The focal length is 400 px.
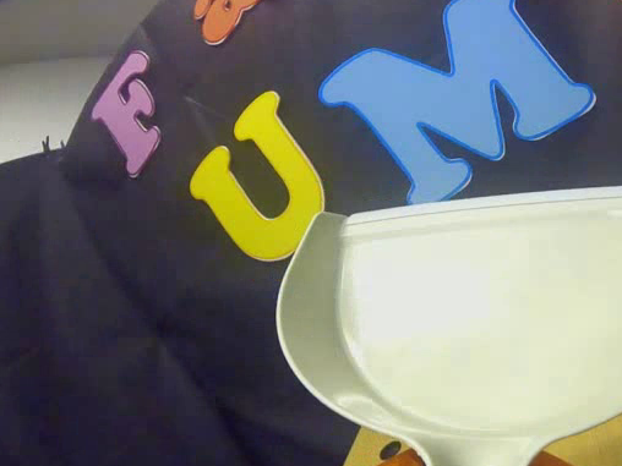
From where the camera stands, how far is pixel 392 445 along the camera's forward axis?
59.3cm

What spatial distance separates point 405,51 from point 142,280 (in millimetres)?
870

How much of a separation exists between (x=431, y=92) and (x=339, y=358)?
0.58m

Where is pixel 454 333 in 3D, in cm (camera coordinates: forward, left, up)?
(16.0, -6.3, -5.1)

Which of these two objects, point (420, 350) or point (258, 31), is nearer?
point (420, 350)

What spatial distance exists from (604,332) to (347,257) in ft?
0.46

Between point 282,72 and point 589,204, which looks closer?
point 589,204

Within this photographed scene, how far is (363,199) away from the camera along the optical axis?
27.78 inches

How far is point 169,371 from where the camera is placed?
3.076 ft

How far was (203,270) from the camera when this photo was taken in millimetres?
918

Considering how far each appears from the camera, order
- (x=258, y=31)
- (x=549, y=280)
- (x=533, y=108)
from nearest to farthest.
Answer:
(x=549, y=280) → (x=533, y=108) → (x=258, y=31)

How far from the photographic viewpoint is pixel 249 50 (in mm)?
761

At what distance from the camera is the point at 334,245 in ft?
0.73

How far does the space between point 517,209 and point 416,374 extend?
0.11 meters

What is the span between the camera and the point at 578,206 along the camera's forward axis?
0.523 feet

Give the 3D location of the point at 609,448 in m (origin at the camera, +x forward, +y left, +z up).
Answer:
(0.272, -0.302, -0.271)

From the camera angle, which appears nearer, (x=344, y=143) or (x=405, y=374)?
(x=405, y=374)

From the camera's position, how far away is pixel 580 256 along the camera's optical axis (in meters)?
0.15

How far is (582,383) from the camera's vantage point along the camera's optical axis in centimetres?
11.5

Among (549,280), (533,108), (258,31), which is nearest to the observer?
(549,280)

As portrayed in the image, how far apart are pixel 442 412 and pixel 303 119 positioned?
0.68 metres

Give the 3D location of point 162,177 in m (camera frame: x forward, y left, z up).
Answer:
(0.935, 0.388, 0.159)

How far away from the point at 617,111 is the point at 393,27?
42.7 cm
